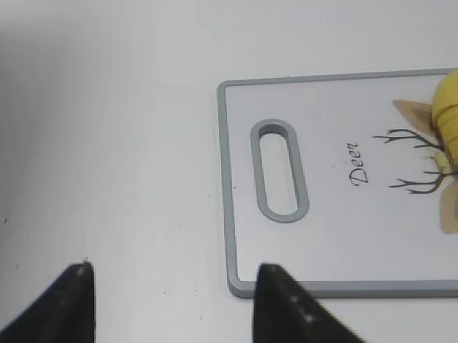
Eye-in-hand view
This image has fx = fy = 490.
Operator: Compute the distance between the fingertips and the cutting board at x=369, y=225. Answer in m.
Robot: 0.294 m
